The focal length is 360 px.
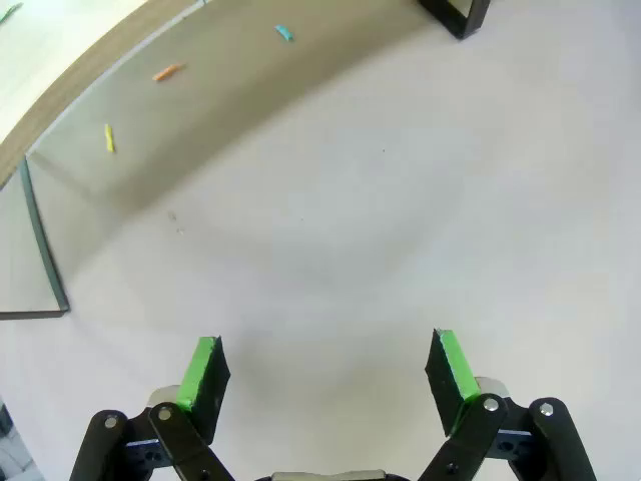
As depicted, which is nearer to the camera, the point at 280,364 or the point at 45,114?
the point at 45,114

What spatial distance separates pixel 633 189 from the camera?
0.700 feet

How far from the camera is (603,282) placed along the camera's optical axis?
21.3 centimetres

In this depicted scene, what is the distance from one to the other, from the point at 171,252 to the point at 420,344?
18.8 centimetres

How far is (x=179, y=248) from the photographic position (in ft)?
0.832

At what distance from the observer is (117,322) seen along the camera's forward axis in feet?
0.841

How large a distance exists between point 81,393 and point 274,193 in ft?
0.814

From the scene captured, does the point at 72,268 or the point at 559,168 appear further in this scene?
the point at 72,268

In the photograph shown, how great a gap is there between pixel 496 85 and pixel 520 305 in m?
0.162

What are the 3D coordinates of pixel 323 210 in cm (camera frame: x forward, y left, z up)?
(24.2, -0.2, 2.3)

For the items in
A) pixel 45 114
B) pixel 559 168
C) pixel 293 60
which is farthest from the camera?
pixel 293 60

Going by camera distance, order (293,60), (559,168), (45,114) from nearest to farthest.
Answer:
(45,114)
(559,168)
(293,60)

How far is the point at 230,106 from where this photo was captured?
0.257 m

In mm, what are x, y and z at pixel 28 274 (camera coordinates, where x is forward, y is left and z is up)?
(272, 284, -28)

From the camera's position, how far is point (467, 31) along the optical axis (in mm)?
229

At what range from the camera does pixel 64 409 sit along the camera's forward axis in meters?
0.259

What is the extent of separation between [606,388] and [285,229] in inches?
10.98

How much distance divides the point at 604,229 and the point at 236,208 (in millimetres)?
276

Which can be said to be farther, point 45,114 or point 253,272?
point 253,272

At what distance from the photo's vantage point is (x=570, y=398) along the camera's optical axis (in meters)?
0.210

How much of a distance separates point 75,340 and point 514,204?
14.49 inches

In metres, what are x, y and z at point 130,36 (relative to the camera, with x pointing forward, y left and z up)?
(0.100, 0.066, 0.073)

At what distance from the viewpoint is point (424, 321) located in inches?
9.02
